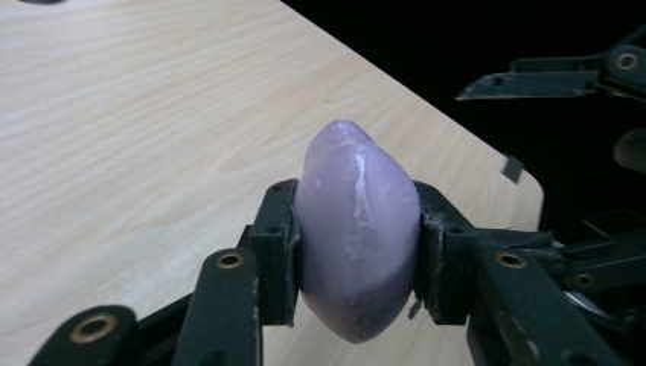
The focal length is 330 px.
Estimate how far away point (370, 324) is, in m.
0.076
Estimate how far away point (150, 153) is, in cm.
24.7
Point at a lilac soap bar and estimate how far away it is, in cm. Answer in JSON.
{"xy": [357, 199], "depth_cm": 7.2}
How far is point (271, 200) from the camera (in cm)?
9.3
